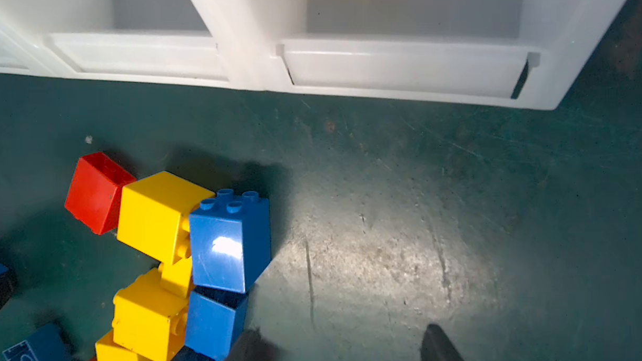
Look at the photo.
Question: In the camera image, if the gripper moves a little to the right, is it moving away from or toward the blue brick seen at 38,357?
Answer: away from

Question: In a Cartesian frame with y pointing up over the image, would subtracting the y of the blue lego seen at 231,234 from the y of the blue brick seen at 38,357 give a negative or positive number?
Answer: negative

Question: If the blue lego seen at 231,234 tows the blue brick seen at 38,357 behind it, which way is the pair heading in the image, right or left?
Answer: right

